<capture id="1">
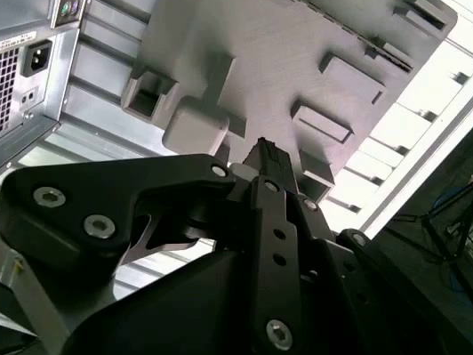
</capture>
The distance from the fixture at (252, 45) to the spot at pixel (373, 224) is 23 centimetres.
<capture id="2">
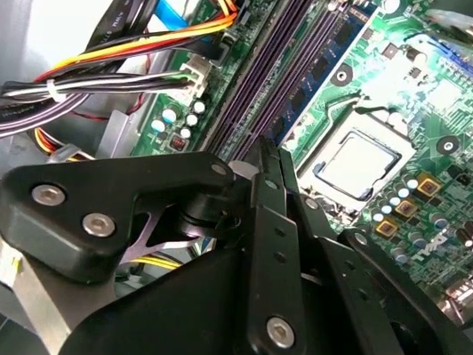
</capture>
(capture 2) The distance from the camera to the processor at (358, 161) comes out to 20 centimetres.
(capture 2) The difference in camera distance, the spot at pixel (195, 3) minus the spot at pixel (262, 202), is 7 centimetres.
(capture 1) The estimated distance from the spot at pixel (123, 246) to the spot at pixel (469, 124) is 35 centimetres.
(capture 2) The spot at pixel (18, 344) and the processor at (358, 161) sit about 24 centimetres from each other.
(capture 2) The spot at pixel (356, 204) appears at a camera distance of 22 centimetres.
